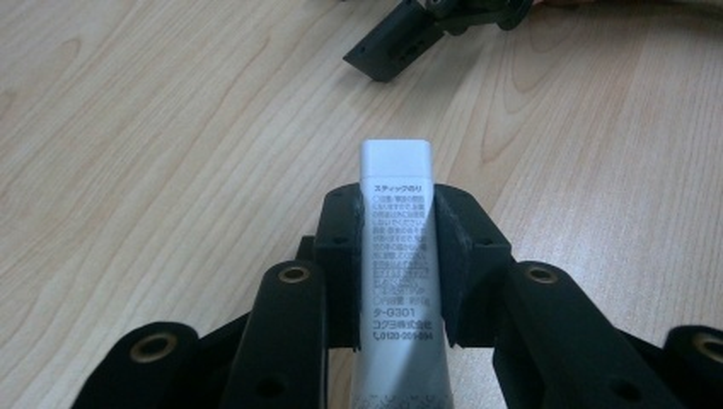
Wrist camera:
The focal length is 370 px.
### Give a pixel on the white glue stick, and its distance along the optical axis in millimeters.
column 398, row 282, 88 millimetres

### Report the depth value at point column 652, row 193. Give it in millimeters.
155

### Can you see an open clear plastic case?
no

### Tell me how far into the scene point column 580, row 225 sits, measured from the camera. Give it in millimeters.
150

